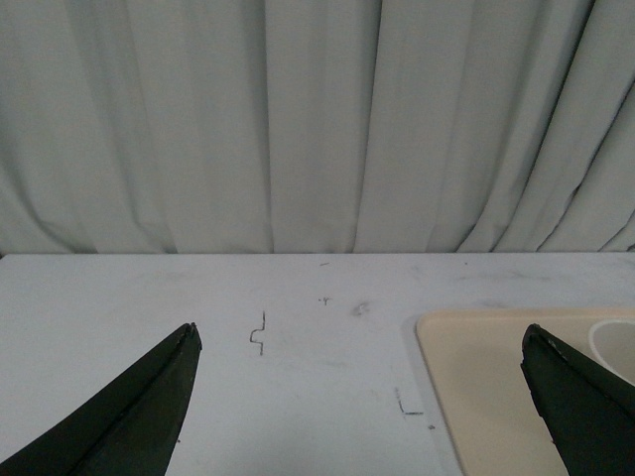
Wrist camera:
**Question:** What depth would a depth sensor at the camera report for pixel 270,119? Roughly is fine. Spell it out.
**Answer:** forty-five centimetres

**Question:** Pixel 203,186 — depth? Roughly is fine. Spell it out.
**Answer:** fifty centimetres

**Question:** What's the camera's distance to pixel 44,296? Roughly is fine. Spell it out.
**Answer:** fifty-one centimetres

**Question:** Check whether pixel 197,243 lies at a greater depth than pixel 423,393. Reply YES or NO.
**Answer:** YES

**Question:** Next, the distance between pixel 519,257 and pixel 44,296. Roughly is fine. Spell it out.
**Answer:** sixty-eight centimetres

